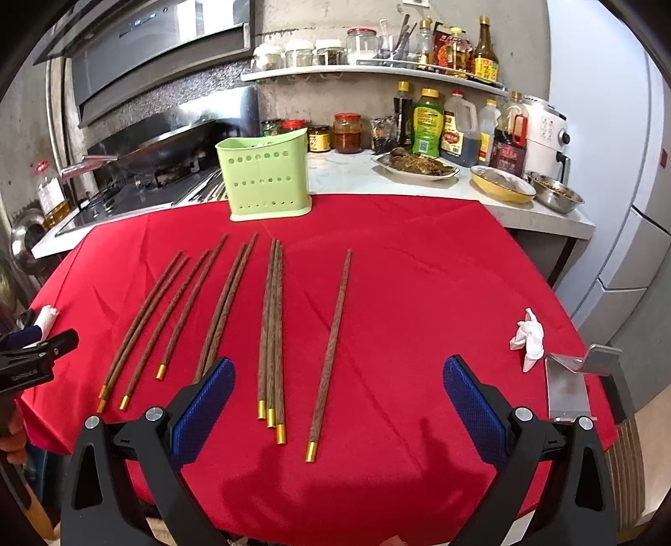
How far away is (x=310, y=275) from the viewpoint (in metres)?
0.302

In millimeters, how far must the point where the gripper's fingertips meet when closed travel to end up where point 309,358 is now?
99

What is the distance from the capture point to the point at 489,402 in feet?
0.231

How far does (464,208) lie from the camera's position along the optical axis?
1.445ft

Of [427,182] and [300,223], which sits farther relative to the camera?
[427,182]

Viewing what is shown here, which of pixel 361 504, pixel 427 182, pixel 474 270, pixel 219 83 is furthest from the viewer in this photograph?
pixel 219 83

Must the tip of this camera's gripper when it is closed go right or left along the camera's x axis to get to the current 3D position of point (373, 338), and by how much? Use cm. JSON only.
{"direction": "right", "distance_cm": 3.1}

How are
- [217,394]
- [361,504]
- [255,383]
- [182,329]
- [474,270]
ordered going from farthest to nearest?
[474,270]
[182,329]
[255,383]
[361,504]
[217,394]

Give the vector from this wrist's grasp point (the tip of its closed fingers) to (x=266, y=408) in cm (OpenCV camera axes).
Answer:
(-5.8, 5.9, 5.3)

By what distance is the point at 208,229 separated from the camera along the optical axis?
0.395 m

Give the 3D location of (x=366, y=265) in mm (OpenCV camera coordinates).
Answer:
(34, -26, 314)

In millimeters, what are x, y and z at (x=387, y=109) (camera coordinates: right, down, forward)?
(161, -587, 698)

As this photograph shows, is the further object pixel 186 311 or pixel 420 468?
pixel 186 311

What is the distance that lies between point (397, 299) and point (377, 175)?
41.3cm

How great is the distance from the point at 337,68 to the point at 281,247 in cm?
57.3

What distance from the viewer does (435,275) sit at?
0.300 m

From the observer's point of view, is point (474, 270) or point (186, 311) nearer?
point (186, 311)

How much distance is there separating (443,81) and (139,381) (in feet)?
3.319

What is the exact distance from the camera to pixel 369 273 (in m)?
0.303

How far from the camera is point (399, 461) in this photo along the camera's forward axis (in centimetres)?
15.2

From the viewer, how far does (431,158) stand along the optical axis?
0.622m

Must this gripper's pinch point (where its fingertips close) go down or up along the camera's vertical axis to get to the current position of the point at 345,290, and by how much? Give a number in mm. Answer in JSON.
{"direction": "up", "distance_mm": 33}

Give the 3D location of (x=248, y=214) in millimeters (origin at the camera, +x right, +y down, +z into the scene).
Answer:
(-152, -122, 408)

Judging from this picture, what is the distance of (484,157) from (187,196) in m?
0.886

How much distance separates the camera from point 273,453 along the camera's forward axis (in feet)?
0.517

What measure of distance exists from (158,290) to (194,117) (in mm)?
786

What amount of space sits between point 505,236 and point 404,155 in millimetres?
370
